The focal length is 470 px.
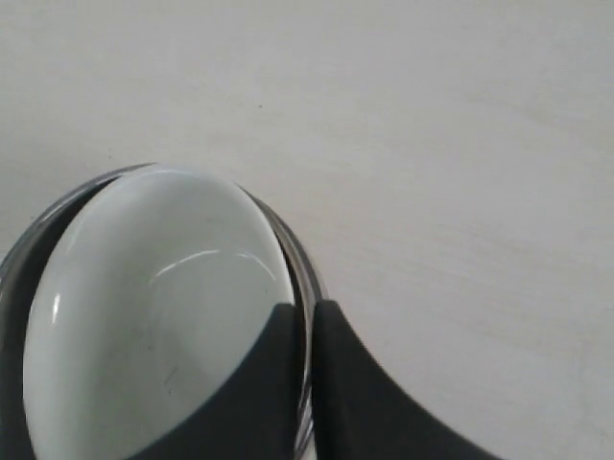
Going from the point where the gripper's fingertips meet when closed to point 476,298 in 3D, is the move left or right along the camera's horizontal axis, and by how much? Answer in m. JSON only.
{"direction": "right", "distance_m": 0.080}

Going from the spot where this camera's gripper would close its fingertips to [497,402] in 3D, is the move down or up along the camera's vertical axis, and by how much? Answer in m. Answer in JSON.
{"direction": "down", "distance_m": 0.051}

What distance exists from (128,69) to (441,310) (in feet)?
0.833

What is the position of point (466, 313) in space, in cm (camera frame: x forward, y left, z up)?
(22.0, -7.4, -4.8)

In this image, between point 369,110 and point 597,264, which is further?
point 369,110

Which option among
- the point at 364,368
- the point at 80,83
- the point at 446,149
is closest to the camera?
the point at 364,368

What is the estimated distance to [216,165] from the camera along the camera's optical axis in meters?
0.281

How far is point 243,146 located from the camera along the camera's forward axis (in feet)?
0.919

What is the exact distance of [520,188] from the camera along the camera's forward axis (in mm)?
232

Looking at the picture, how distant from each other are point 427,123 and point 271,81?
3.86 inches

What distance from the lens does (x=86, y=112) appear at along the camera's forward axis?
320 mm

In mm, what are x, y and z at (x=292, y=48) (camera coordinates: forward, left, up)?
(294, 8, 101)

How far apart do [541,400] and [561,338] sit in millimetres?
28

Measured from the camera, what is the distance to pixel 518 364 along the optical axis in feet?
0.682

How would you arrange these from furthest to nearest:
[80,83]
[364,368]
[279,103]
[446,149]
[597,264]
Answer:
[80,83] → [279,103] → [446,149] → [597,264] → [364,368]

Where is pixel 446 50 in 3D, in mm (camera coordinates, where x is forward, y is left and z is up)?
(266, -79, 90)

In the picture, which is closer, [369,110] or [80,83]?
[369,110]

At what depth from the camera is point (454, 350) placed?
0.216 meters

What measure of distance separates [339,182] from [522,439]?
144mm

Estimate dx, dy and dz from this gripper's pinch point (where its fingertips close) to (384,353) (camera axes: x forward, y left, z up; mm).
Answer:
(103, -37, -35)

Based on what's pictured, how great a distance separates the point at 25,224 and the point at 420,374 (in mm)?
254

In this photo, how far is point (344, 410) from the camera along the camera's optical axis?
0.234ft

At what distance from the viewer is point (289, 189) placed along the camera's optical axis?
26.4 cm

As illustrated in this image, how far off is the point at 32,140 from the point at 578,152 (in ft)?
1.089

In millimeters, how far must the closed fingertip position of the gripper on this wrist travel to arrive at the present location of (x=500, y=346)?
130

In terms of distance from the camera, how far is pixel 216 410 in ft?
0.233

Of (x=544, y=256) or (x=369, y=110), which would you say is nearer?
(x=544, y=256)
